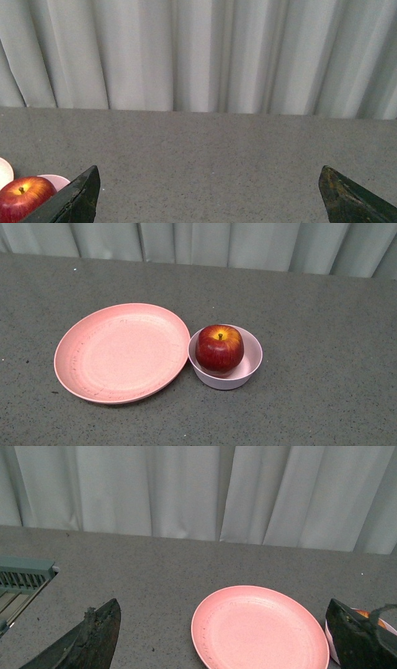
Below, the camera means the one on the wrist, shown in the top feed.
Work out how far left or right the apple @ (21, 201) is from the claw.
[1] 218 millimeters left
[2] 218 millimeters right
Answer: [1]
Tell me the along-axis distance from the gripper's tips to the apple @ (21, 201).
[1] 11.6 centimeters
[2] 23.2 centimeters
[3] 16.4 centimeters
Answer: [3]
